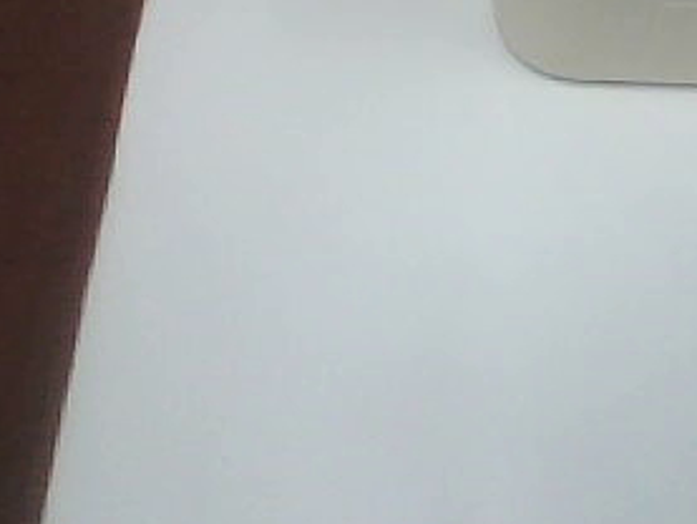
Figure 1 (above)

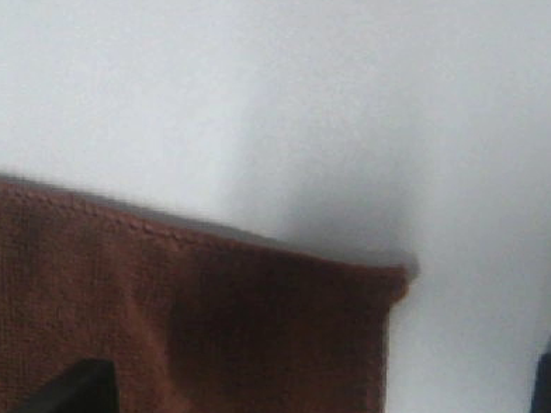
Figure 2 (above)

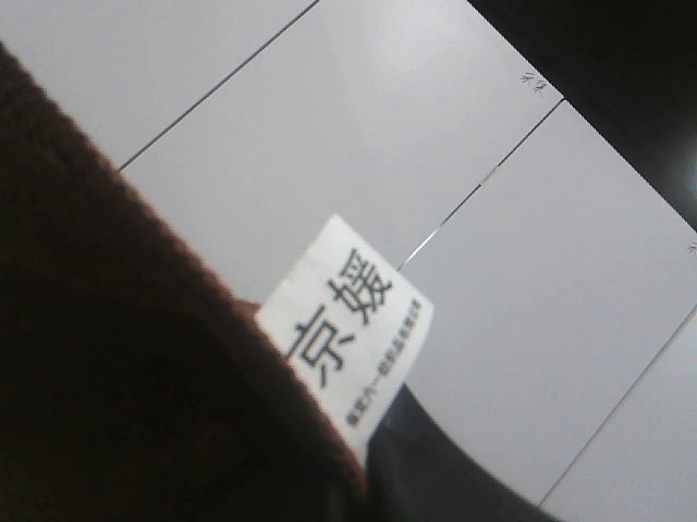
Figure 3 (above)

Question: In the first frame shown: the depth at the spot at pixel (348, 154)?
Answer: Along the camera's viewing axis, the spot at pixel (348, 154) is 447 mm out.

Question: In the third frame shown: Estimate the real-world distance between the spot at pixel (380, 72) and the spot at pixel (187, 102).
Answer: The spot at pixel (380, 72) and the spot at pixel (187, 102) sit about 121 mm from each other.

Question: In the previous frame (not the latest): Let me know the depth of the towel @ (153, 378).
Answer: From the lens, the towel @ (153, 378) is about 141 mm away.

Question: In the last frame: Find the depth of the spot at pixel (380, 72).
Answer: From where the picture was taken, the spot at pixel (380, 72) is about 344 mm away.

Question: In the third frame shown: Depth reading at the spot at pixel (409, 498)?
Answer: The estimated depth of the spot at pixel (409, 498) from the camera is 63 mm.

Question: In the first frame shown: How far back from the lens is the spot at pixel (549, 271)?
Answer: The spot at pixel (549, 271) has a depth from the camera of 423 mm.

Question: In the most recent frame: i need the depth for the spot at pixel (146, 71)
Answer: The distance between the lens and the spot at pixel (146, 71) is 331 mm.

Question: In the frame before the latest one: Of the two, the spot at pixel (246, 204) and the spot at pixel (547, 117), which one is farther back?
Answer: Given the spot at pixel (246, 204) and the spot at pixel (547, 117), the farther one from the lens is the spot at pixel (246, 204).

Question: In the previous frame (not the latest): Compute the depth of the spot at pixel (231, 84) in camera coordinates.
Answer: The distance from the camera to the spot at pixel (231, 84) is 119 mm.

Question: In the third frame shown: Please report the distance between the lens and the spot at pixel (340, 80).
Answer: The spot at pixel (340, 80) appears at a camera distance of 341 mm.

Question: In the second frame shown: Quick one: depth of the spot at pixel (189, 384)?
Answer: The distance from the camera to the spot at pixel (189, 384) is 139 mm.

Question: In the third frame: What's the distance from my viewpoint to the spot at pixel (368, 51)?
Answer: The camera is separated from the spot at pixel (368, 51) by 346 mm.

